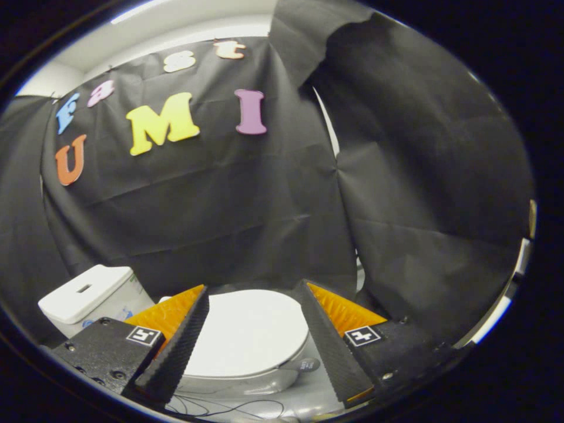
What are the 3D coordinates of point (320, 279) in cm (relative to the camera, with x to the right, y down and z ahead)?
(23.7, 45.9, 103.9)

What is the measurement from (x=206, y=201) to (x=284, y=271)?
630 millimetres

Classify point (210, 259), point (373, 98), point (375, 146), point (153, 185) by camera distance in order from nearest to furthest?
point (373, 98), point (375, 146), point (153, 185), point (210, 259)

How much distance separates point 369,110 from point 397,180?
0.30m

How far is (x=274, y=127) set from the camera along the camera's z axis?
0.88m

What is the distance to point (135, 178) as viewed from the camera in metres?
0.75

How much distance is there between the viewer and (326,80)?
0.61 m

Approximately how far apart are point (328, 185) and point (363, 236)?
0.33 m

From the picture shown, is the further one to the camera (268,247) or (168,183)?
(268,247)

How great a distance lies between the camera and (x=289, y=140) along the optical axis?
35.38 inches

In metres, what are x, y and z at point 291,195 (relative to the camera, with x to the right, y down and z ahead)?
(0.048, -0.092, 0.980)

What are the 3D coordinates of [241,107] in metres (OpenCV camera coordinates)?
(-0.186, -0.600, 0.799)

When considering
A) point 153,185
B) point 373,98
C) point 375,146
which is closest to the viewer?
point 373,98

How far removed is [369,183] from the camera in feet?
2.41

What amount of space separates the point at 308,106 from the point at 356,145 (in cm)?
35.1

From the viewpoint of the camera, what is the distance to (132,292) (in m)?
0.37

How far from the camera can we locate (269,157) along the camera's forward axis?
0.91 metres

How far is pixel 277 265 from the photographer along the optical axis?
3.435 feet

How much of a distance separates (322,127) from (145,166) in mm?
923

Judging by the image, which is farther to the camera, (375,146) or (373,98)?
(375,146)

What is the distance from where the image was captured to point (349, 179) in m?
0.85

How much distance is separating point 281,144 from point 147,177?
0.72 meters

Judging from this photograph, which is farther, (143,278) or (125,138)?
(143,278)
